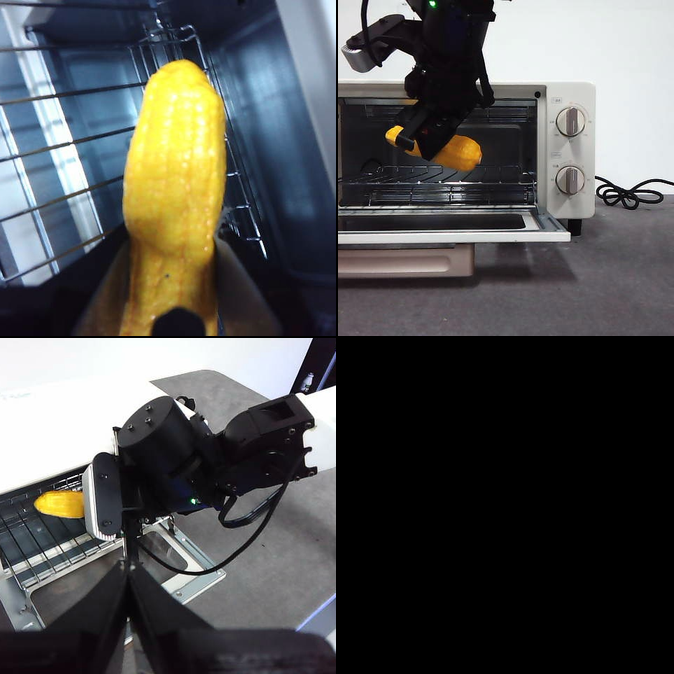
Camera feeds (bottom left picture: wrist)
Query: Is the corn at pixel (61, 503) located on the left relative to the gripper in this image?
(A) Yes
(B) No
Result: (A) Yes
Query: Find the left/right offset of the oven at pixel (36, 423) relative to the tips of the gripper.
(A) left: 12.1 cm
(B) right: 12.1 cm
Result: (A) left: 12.1 cm
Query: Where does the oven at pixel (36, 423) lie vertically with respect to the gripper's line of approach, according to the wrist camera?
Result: Up: 1.8 cm.
